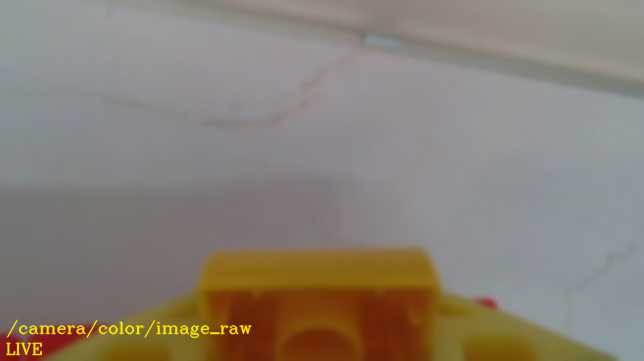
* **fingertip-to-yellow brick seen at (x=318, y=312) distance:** 28 mm
